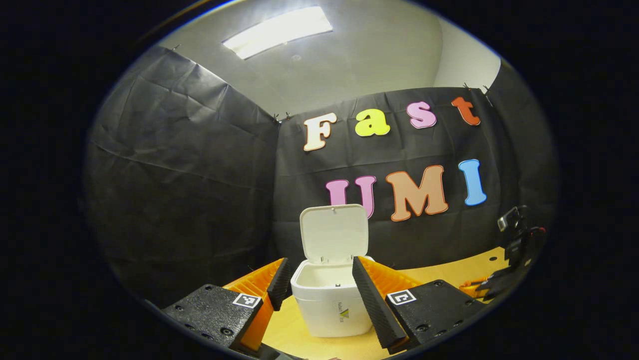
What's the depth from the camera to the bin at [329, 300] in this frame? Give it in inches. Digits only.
10.0
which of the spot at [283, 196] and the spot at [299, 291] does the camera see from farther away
spot at [283, 196]
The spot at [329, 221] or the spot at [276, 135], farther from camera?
spot at [276, 135]
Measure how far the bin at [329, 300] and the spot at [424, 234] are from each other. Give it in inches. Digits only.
27.9
